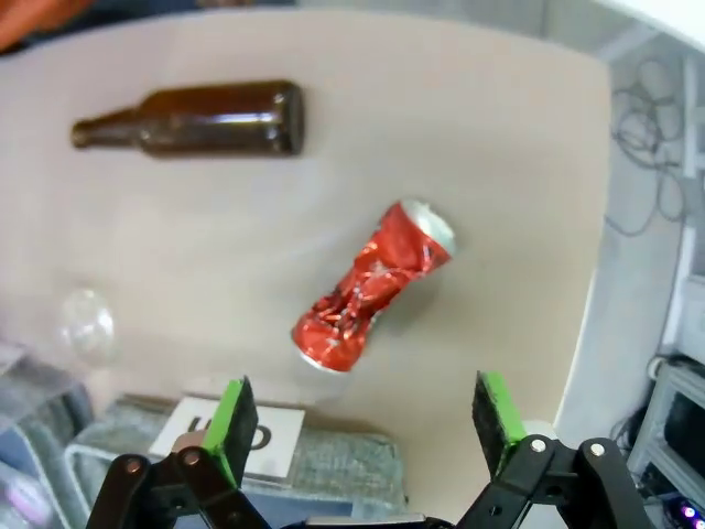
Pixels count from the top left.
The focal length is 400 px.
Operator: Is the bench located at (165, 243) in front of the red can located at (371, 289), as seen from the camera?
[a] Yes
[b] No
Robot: [b]
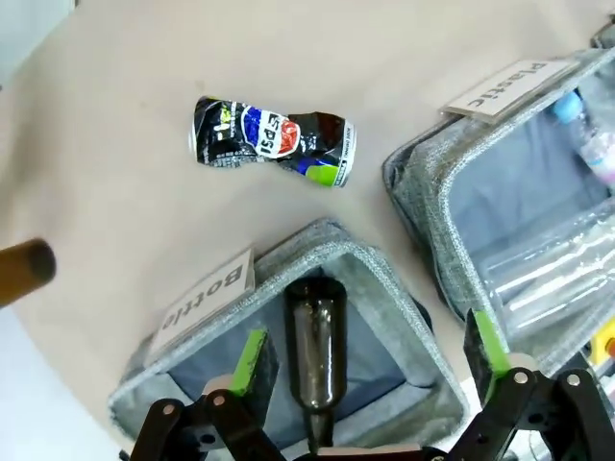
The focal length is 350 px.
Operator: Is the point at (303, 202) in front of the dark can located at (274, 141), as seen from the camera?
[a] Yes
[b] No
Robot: [b]
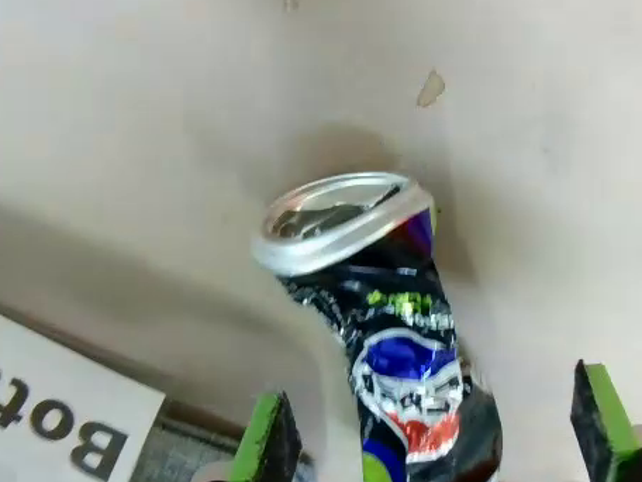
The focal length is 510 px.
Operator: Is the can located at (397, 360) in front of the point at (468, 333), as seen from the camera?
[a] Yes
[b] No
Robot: [a]
